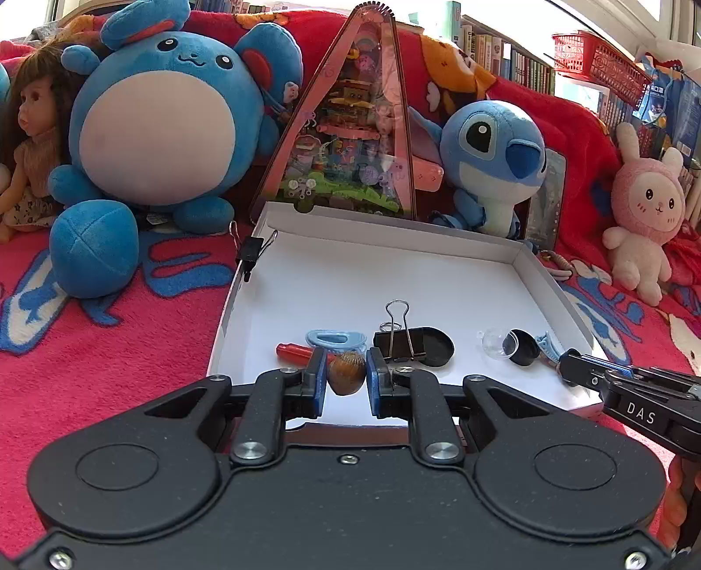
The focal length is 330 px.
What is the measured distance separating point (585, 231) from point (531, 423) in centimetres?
56.6

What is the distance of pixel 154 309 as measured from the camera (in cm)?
20.7

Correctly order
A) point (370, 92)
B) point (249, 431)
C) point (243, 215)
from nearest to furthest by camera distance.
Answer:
1. point (249, 431)
2. point (370, 92)
3. point (243, 215)

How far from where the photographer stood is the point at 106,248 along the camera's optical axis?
185mm

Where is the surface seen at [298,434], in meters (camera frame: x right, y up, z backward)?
(-0.024, -0.075, -0.141)

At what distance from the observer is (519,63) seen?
40.3 cm

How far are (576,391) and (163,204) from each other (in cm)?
41.8

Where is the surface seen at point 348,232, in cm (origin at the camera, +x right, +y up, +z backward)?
(0.0, 4.5, -33.3)

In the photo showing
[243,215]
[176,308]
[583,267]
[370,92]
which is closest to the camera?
[176,308]

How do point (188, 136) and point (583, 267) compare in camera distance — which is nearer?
point (188, 136)

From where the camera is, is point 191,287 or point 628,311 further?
point 628,311

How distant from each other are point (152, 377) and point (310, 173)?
244 millimetres

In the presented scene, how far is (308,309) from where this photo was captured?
244mm

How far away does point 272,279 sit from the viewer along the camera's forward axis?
0.861 ft

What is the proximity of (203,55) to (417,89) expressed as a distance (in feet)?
0.877

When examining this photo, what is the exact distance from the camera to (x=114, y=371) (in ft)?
0.524

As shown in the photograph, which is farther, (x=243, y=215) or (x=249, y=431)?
(x=243, y=215)

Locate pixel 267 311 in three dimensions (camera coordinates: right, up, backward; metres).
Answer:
(-0.059, -0.025, -0.233)

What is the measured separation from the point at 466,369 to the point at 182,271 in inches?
9.45

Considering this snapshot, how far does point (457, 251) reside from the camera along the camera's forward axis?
354mm

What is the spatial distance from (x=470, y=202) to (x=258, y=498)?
371 mm

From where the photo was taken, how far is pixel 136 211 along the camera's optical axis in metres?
0.274

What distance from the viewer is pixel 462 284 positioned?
31.5 cm
